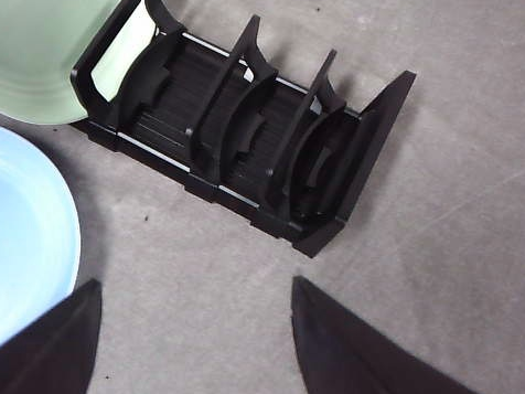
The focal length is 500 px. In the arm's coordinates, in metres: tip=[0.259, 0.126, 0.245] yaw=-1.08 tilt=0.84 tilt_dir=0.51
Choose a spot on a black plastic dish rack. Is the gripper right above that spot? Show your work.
Black plastic dish rack: pixel (279, 177)
Going straight down, the gripper lands at: (199, 376)
Error right in the picture ~ 0.049 m
Error up in the picture ~ 0.108 m
Picture right, in the arm's axes = (cos(yaw), sin(yaw)) = (cos(-1.08), sin(-1.08)) = (0.471, -0.882)
Picture up, in the arm's axes = (-sin(yaw), cos(yaw)) = (0.882, 0.471)
Move = error right * picture right + error up * picture up = 0.049 * (0.471, -0.882) + 0.108 * (0.882, 0.471) = (0.118, 0.008) m
Target = tip + move = (0.259, 0.126) + (0.118, 0.008) = (0.377, 0.134) m
Distance to move = sqrt(0.118**2 + 0.008**2) = 0.118 m
Lined up (within 0.02 m)? 0.118 >= 0.02, so no
